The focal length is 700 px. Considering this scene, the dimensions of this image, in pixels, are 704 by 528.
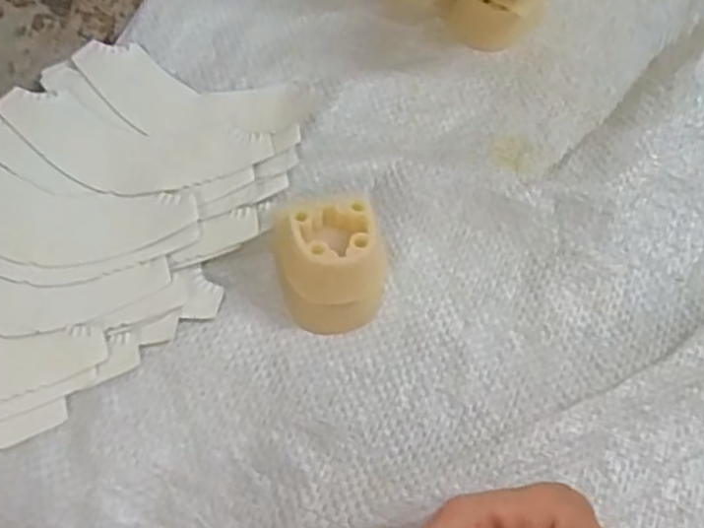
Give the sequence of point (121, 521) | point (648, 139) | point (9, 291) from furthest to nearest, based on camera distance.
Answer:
point (648, 139) > point (9, 291) > point (121, 521)

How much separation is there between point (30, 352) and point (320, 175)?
0.133 meters

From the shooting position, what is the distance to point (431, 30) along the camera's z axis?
33.5 cm

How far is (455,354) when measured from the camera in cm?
27.2

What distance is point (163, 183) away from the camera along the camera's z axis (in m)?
0.292

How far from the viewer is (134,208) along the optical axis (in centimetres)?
28.6

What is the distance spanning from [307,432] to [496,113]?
0.164 metres

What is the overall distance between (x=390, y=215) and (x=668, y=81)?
0.136 meters

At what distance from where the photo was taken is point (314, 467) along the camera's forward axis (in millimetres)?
250

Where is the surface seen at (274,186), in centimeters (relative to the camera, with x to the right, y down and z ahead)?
(-3.2, -3.2, 29.3)

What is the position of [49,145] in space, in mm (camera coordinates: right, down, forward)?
(-127, -50, 292)

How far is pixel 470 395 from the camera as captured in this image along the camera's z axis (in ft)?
0.866

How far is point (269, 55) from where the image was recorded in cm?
32.6

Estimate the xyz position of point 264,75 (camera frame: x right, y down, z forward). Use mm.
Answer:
(-40, -86, 320)

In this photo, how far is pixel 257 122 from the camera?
11.98 inches

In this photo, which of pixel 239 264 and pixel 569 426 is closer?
pixel 569 426

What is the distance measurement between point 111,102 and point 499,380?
203mm

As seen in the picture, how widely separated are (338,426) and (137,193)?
0.414ft

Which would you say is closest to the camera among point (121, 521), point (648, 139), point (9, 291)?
point (121, 521)

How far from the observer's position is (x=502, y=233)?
0.951 ft

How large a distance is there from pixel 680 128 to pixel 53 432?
0.913ft

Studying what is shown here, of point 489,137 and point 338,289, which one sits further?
point 489,137

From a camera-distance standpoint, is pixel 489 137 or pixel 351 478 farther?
pixel 489 137
